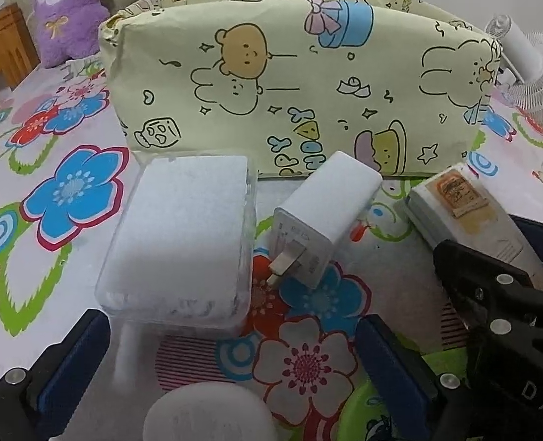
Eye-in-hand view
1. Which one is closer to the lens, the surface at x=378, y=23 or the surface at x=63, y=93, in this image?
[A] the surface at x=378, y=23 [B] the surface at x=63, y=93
[A]
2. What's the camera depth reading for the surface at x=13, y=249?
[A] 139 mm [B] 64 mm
[A]
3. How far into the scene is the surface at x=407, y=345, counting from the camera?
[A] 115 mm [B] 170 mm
[A]
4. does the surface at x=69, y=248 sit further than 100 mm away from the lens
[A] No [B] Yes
[B]
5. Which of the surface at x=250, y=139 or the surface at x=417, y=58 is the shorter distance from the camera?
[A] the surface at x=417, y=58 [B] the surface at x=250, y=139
[A]
